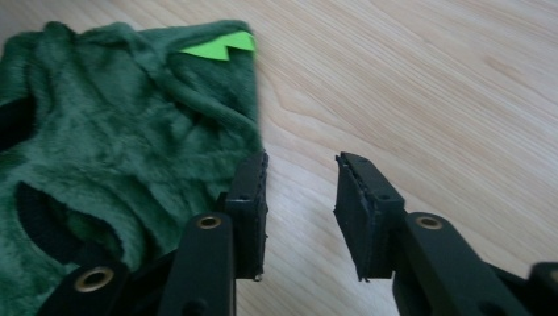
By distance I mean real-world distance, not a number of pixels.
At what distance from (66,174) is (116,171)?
0.019m

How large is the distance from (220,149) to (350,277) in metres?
0.086

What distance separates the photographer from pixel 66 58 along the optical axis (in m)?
0.157

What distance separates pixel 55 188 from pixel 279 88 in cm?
11.7

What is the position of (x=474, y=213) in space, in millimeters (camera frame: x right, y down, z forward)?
(93, 27, 135)

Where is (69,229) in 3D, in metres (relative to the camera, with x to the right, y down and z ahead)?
(-0.076, 0.026, 0.103)

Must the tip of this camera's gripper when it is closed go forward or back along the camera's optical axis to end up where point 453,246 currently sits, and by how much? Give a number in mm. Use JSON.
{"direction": "back", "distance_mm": 53}

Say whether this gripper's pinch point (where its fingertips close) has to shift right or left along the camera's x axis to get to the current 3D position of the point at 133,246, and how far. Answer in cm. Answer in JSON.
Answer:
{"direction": "left", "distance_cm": 5.7}

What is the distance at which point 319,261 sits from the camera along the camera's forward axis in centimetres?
12.8

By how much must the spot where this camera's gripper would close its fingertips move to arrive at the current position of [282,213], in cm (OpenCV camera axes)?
(-0.7, 2.0, 2.5)

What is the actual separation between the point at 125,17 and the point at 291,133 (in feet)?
0.481

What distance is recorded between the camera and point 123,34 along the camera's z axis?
6.71 inches

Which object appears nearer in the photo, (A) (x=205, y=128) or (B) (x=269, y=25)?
(A) (x=205, y=128)

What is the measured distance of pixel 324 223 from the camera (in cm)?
13.5

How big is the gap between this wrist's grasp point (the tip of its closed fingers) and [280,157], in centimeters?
3.9

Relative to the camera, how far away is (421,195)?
5.48 inches

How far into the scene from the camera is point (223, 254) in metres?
0.058

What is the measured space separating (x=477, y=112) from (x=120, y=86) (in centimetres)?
19.8

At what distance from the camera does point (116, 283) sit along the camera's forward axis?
55 millimetres

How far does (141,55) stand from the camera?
0.163 metres

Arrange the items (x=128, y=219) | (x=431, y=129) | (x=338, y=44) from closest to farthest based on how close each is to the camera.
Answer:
(x=128, y=219)
(x=431, y=129)
(x=338, y=44)

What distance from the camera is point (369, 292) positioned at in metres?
0.122

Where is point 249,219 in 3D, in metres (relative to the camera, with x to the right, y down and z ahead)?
(-0.008, 0.016, 0.075)

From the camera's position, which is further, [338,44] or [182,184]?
[338,44]

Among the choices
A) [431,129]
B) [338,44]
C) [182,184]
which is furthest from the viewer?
[338,44]

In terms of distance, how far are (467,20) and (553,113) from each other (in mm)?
77
